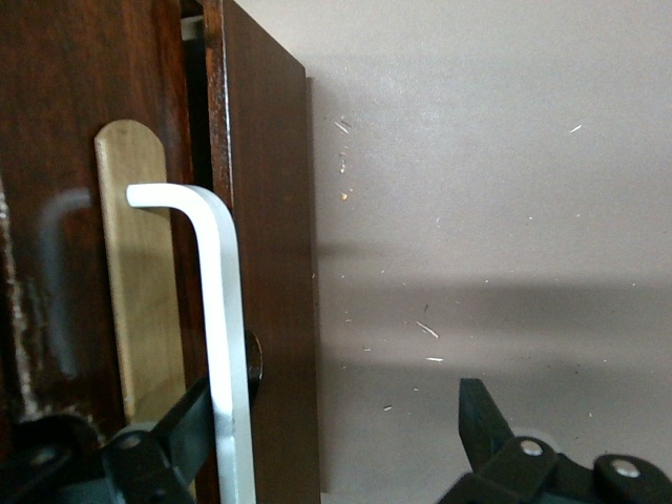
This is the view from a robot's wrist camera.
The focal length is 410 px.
**Question:** Give me the difference in range between the spot at x=327, y=383 and the spot at x=181, y=117, the first being farther. I need it in m. Roughly is fine. Answer in a sentence.
**Answer:** Seen from the camera, the spot at x=327, y=383 lies further off than the spot at x=181, y=117 by about 0.14 meters.

**Question:** Give me the difference in range between the spot at x=635, y=336 and the spot at x=176, y=251, the first being farther. I need it in m. Roughly is fine. Answer in a sentence.
**Answer:** Seen from the camera, the spot at x=635, y=336 lies further off than the spot at x=176, y=251 by about 0.09 meters.

**Question:** Could you estimate how far the spot at x=602, y=382 is from the camera? I need it in m. Roughly is fine. Answer in a sentence.
**Answer:** The photo places the spot at x=602, y=382 at a depth of 0.25 meters.

**Question:** Guess how far the spot at x=322, y=105 is from the lens. I need it in m. Roughly is fine. Answer in a sentence.
**Answer:** The spot at x=322, y=105 lies at roughly 0.27 meters from the camera.

